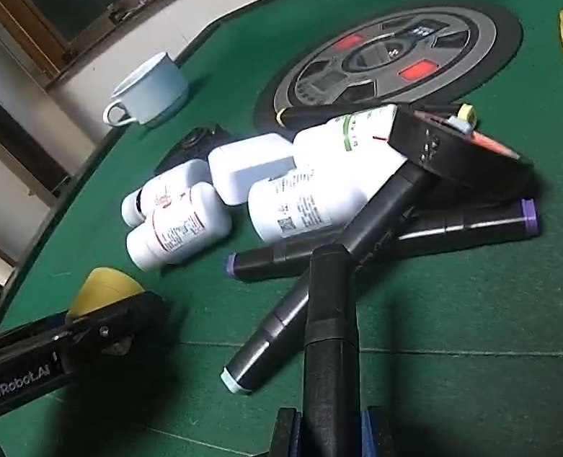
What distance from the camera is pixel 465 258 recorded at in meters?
0.167

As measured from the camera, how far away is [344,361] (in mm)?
119

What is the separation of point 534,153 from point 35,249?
20.07 inches

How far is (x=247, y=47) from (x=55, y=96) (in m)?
1.646

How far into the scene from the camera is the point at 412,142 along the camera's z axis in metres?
0.159

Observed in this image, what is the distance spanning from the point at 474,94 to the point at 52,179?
5.986ft

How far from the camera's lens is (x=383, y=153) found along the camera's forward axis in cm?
18.7

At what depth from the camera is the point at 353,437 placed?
0.104 m

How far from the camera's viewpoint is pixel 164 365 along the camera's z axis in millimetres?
218

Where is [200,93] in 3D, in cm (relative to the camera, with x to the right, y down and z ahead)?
(-9.7, -16.4, 51.2)

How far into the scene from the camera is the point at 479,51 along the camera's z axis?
27.1cm

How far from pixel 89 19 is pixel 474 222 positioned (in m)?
2.015

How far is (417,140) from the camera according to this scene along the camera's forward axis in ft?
0.516

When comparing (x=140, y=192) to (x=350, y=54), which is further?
(x=350, y=54)

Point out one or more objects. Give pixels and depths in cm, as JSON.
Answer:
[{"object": "black marker", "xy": [328, 370], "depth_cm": 11.7}, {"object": "yellow jar", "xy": [107, 284], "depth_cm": 21.7}]

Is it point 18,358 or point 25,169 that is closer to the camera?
point 18,358

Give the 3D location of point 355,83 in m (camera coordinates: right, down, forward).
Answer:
(0.053, -0.109, 0.317)

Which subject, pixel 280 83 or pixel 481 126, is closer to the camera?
pixel 481 126
